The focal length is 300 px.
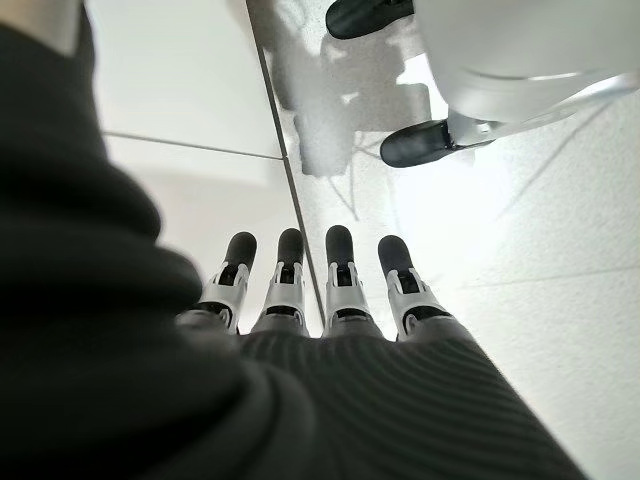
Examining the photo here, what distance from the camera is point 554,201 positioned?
45.6cm

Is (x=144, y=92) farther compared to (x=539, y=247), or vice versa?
(x=539, y=247)

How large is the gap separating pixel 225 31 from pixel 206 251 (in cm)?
29.5

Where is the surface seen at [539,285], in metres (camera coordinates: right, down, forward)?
(0.398, 0.069, 0.475)

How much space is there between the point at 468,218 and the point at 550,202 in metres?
0.118

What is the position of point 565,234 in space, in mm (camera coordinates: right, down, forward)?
(425, -13, 457)

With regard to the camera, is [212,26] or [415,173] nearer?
[212,26]

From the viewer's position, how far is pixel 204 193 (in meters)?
0.279

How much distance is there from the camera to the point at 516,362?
496mm

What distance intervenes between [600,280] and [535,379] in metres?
0.190

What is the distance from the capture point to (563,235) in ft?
1.504

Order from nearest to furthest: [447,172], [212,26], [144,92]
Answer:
[144,92], [212,26], [447,172]

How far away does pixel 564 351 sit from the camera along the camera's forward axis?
47.4 cm

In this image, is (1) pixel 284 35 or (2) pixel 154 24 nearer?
(2) pixel 154 24

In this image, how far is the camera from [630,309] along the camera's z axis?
1.437 ft

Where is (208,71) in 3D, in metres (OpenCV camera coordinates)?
(-0.093, -0.186, 0.321)

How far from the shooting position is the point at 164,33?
263 millimetres

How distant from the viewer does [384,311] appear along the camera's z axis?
1.791ft

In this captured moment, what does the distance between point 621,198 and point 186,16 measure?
63.5 cm

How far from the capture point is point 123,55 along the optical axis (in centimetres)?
21.8

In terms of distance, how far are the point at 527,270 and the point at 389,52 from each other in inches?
16.58

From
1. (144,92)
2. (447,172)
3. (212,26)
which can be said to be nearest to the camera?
(144,92)

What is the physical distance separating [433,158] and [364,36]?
0.232 metres
